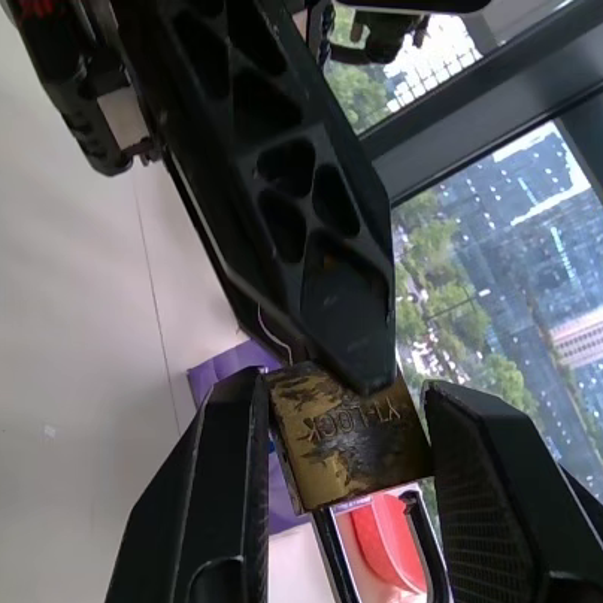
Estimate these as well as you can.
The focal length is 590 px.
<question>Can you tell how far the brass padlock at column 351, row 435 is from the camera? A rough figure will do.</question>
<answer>10cm</answer>
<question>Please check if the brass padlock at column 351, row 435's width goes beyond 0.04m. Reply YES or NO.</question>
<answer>NO</answer>
